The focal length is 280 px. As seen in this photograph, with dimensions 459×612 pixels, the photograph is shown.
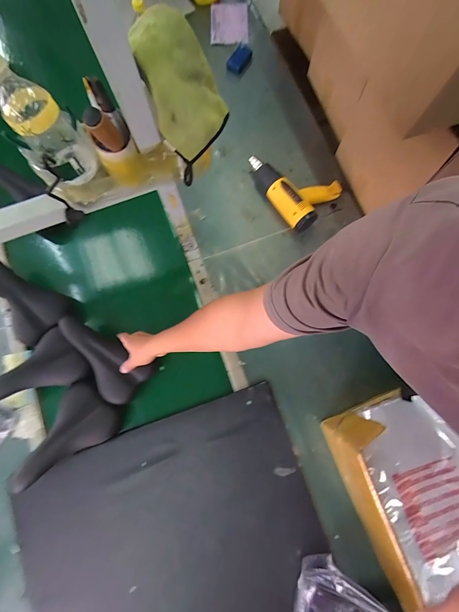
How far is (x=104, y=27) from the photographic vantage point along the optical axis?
12.29 inches

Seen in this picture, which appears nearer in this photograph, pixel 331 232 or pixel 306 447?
pixel 306 447

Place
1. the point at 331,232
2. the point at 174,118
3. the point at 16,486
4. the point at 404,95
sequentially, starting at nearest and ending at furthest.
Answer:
the point at 174,118
the point at 404,95
the point at 16,486
the point at 331,232

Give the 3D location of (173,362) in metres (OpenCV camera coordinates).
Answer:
(-0.151, 0.151, 0.764)

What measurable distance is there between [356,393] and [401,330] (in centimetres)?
53.9

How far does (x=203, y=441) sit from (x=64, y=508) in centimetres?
36.6

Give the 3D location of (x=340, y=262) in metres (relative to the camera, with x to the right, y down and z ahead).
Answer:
(0.111, -0.043, 0.285)

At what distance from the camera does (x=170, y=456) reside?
0.704 m

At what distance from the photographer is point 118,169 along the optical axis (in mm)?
495

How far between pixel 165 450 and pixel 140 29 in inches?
31.69

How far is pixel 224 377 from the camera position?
75.9cm

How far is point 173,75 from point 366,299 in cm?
39.7

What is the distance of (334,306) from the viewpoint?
30.9 cm

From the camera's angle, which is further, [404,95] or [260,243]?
[260,243]

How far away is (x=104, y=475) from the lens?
692mm

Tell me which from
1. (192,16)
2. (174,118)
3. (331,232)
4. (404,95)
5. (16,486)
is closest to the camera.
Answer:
(174,118)

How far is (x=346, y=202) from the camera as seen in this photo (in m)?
0.835

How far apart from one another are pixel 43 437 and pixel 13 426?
0.288 feet

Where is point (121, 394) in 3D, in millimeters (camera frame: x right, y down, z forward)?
(-267, 219, 703)

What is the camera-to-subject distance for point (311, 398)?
0.750 m

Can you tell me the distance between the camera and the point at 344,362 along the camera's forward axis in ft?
2.462

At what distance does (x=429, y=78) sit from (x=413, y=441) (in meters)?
0.747
